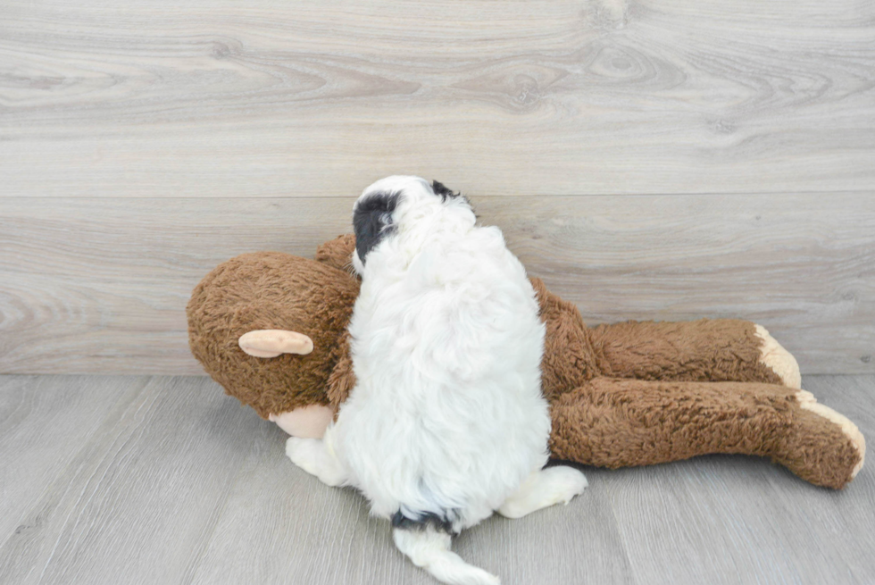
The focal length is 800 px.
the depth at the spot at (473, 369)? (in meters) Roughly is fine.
The spot at (473, 369) sits about 0.53m away.

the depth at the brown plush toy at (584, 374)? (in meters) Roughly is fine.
The brown plush toy at (584, 374) sits about 0.63m away.

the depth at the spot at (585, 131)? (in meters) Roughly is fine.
The spot at (585, 131) sits about 0.65m away.

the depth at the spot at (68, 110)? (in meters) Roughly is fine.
The spot at (68, 110) sits about 0.66m away.

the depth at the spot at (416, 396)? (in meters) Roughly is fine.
The spot at (416, 396) sits about 0.53m away.

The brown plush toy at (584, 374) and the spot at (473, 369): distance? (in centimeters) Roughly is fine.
The distance is about 14cm.

